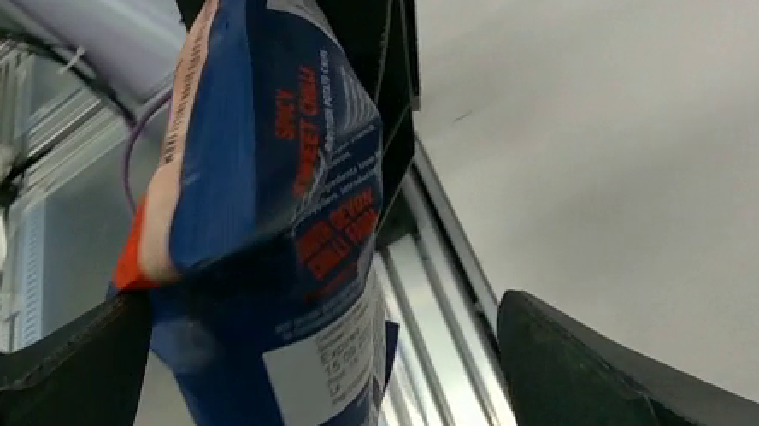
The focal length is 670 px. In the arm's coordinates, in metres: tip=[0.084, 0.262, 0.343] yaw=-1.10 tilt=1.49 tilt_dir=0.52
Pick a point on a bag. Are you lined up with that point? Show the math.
Bag: pixel (252, 238)
Spot straight below the gripper: (321, 299)
Gap right in the picture ≈ 0.002 m
Gap up in the picture ≈ 0.000 m
Picture right, in the arm's axes = (cos(yaw), sin(yaw)) = (cos(-1.10), sin(-1.10)) = (0.454, -0.891)
Picture up, in the arm's axes = (-sin(yaw), cos(yaw)) = (0.891, 0.454)
Move = gap right * picture right + gap up * picture up = 0.002 * (0.454, -0.891) + 0.000 * (0.891, 0.454) = (0.001, -0.002) m
Goal = tip + move = (0.084, 0.262) + (0.001, -0.002) = (0.085, 0.260) m
Length of the move = sqrt(0.001^2 + (-0.002)^2) = 0.002 m
Lined up (within 0.02 m)? 0.002 < 0.02, so yes
